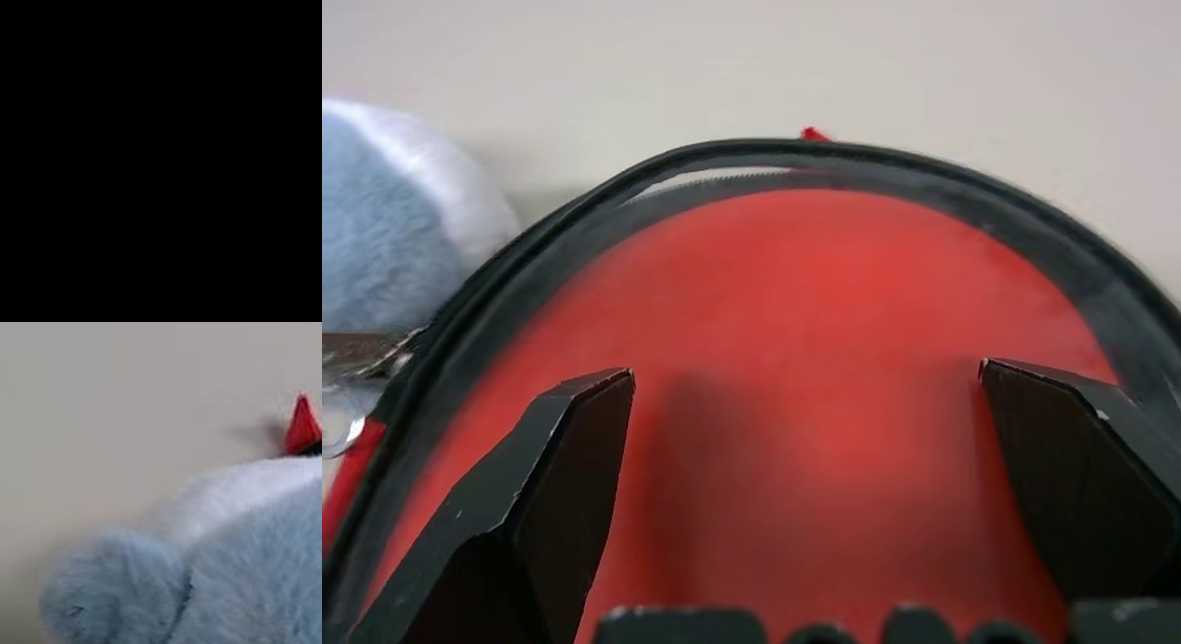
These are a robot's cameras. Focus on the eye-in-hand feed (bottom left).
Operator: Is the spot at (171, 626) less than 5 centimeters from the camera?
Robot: No
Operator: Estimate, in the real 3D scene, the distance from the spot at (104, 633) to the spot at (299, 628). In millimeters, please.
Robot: 26 millimeters
